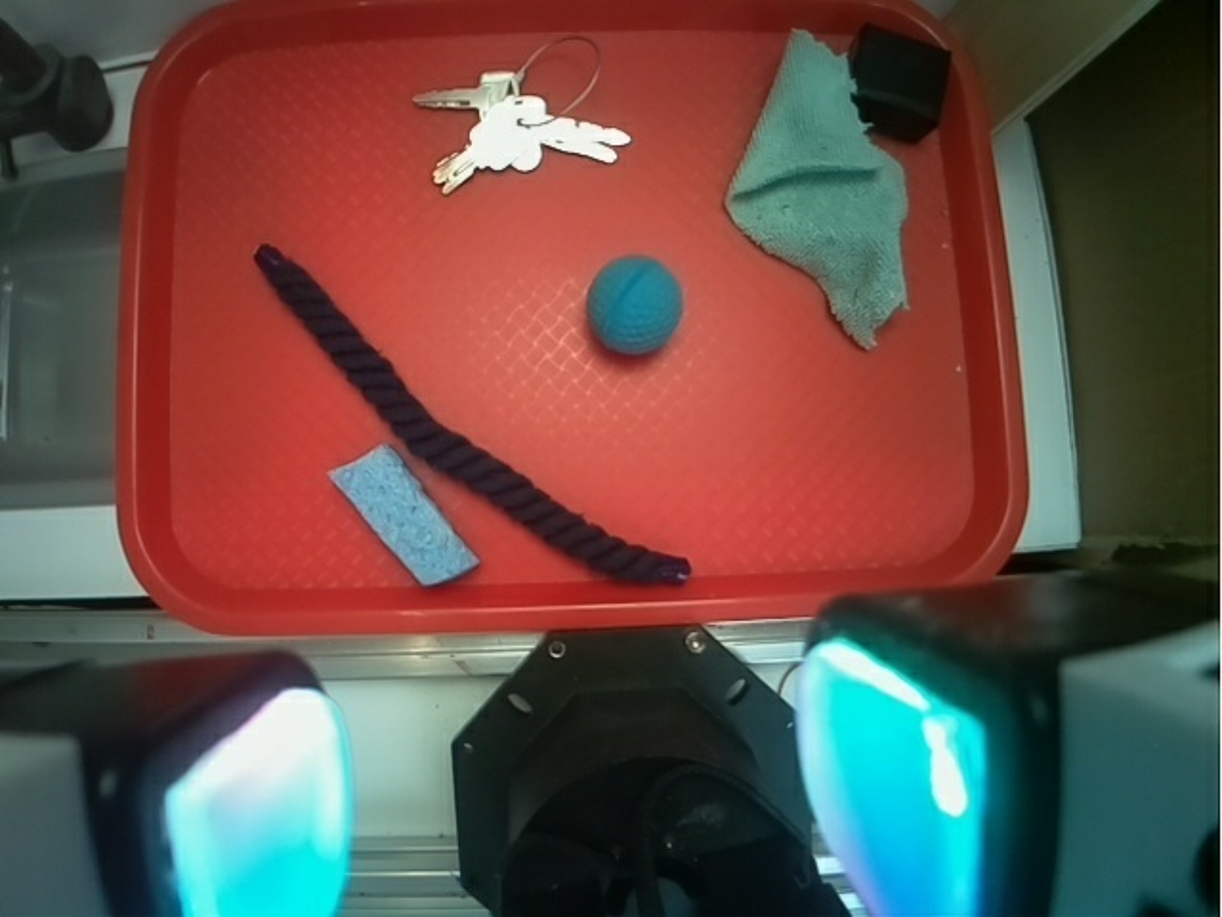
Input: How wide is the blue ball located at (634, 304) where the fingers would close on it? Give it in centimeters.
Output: 4 cm
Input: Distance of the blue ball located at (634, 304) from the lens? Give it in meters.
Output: 0.25 m
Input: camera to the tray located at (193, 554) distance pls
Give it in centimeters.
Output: 28 cm
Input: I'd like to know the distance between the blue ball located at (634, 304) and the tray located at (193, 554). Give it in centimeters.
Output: 22 cm
